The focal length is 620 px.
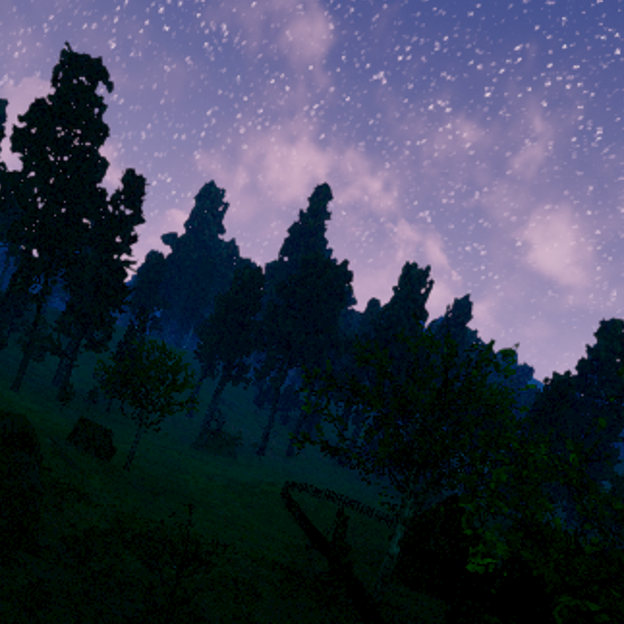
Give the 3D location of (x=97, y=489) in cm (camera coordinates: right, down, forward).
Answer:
(-1409, 1153, 3791)

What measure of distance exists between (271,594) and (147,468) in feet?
94.0

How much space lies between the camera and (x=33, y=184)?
2826 inches

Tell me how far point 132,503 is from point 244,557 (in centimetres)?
841

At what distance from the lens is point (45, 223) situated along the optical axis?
68270mm

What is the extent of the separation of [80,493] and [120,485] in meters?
6.04

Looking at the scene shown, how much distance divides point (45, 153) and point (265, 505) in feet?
165

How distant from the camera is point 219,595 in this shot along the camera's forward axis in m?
29.7

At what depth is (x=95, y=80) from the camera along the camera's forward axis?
3126 inches

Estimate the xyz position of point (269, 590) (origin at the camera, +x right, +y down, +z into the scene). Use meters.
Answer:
(-2.49, 15.21, 32.38)

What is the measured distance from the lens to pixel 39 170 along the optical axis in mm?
73916

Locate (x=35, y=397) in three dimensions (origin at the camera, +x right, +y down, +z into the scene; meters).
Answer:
(-34.90, 10.63, 73.29)

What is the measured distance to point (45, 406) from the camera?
68.3m

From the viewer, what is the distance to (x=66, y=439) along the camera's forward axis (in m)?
44.6

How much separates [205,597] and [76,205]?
57117mm

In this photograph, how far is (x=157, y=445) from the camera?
248 feet

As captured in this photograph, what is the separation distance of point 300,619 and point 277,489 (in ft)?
110

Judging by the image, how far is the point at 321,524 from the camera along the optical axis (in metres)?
63.2
